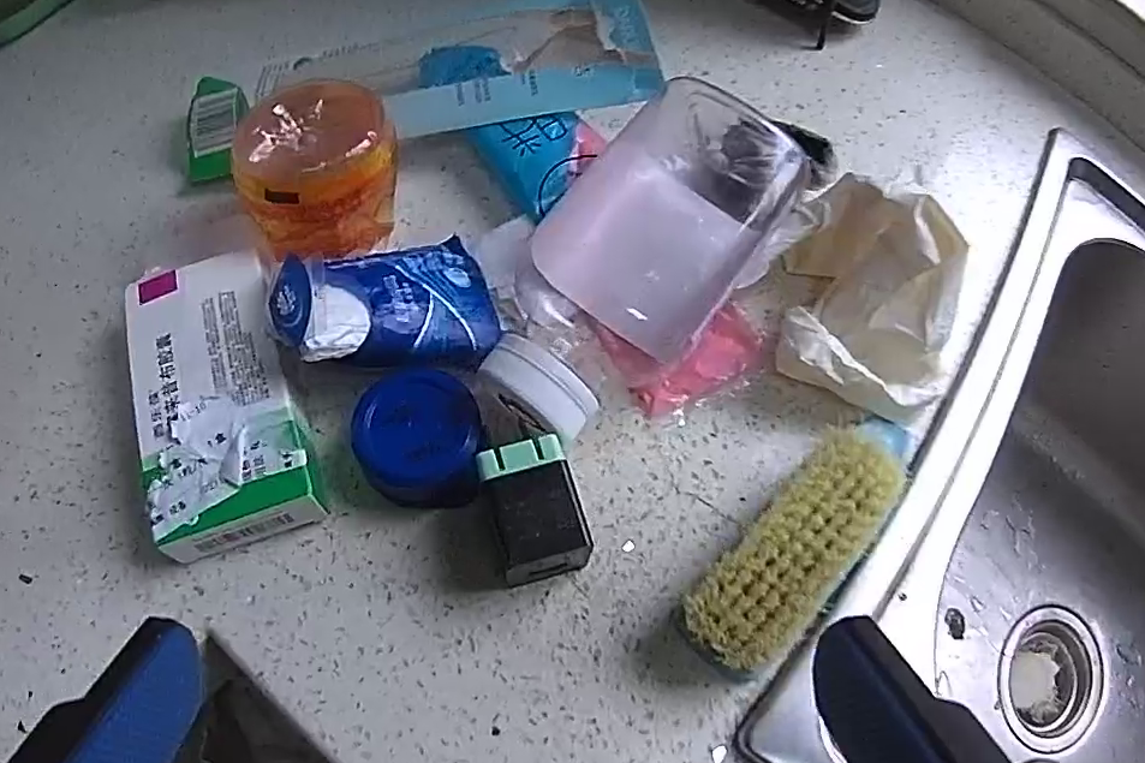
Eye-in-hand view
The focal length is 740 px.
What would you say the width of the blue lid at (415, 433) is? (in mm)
~44 millimetres.
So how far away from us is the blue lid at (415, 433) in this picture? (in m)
~0.231 metres.
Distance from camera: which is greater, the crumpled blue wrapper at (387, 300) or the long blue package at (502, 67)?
The long blue package.
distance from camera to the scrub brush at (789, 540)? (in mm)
~206 millimetres.
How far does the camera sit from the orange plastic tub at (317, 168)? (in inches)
~9.3 inches.
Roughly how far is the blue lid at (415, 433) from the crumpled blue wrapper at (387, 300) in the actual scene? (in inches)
~1.7 inches.
